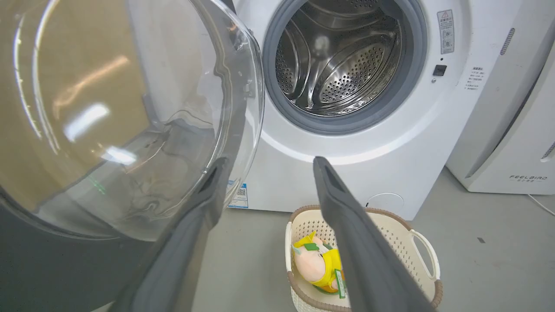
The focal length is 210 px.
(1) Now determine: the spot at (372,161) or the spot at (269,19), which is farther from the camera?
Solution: spot at (372,161)
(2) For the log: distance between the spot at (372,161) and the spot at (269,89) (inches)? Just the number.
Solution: 13
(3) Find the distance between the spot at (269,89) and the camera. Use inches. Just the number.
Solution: 19
